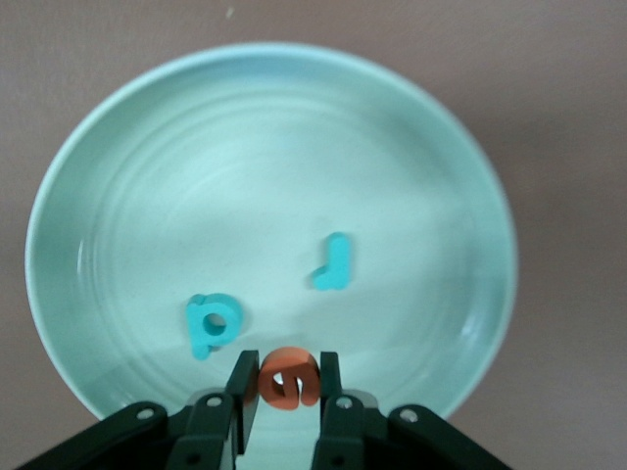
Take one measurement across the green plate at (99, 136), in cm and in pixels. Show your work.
Physical size ~ 18.7 cm
Edges: (28, 231), (512, 229)
Size in pixels = sqrt((512 - 28)**2 + (231 - 229)**2) = 484 px
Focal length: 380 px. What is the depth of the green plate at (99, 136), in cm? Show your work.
Distance from the camera = focal length * physical size / size in pixels = 380 * 18.7 / 484 = 14.7 cm
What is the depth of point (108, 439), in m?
0.10
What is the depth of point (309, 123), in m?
0.15
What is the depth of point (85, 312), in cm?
16.7
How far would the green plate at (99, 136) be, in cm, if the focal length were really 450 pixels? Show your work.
Distance from the camera = focal length * physical size / size in pixels = 450 * 18.7 / 484 = 17.4 cm
